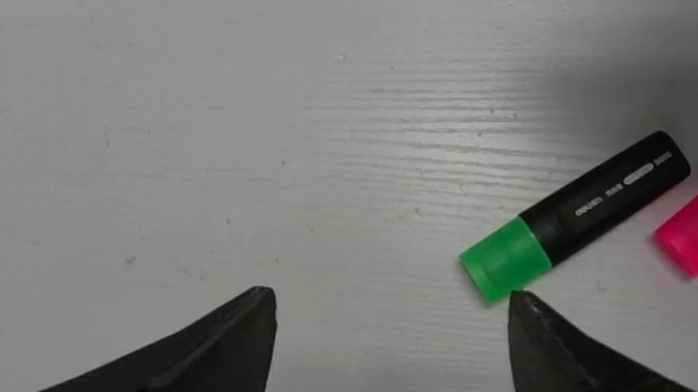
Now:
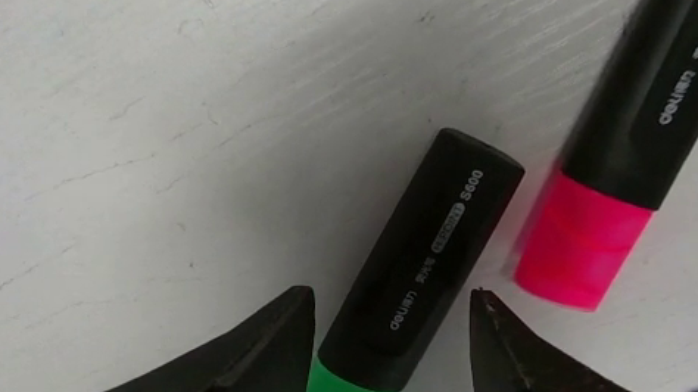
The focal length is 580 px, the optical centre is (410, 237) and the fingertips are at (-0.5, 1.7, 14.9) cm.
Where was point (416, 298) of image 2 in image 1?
[600, 203]
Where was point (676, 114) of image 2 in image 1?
out of view
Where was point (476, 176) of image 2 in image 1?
[667, 155]
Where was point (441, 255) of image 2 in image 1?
[627, 187]
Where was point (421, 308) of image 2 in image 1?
[599, 212]
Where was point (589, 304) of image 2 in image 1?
[695, 272]
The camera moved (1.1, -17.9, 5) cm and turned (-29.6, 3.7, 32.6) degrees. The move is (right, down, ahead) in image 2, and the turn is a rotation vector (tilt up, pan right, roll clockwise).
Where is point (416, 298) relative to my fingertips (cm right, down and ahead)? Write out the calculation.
Match in image 1: (600, 203)
Lens distortion: small
Corrected for the turn = (600, 203) rotated by (29.6, -3.7, -32.6) degrees = (445, -236)
Shift in y = -236 - 298 = -534 px
Pixels from centre = -236 - 237 = -473 px
Depth = (focal length * move down - pixels from centre * move ahead) / shift = (580 * (-17.9) - (-473) * 5) / (-534) = (-10382 - (-2365)) / (-534) = -8017 / (-534) = 15.0 cm
Right of the camera = (x - centre x) * depth / focal length = (416 - 410) * 15.0 / 580 = 0.2 cm
Down from the camera = (y - centre y) * depth / focal length = (298 - 237) * 15.0 / 580 = 1.6 cm
From the fingertips = (right, down, depth) - fingertips = (0.2, 1.6, 15.0) - (-0.5, 1.7, 14.9) = (0.7, -0.1, 0.1) cm
Would closing now pinch that exact spot? yes
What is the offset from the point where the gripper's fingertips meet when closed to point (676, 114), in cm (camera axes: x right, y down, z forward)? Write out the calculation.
Match in image 1: out of view, so can't triangulate
Estimated depth ≈ 13.1 cm
Right of the camera = (x - centre x) * depth / focal length = (676 - 410) * 13.1 / 580 = 6.0 cm
Down from the camera = (y - centre y) * depth / focal length = (114 - 237) * 13.1 / 580 = -2.8 cm
From the fingertips = (right, down, depth) - fingertips = (6.0, -2.8, 13.1) - (-0.5, 1.7, 14.9) = (6.5, -4.5, -1.8) cm
Would closing now pinch that exact spot? no
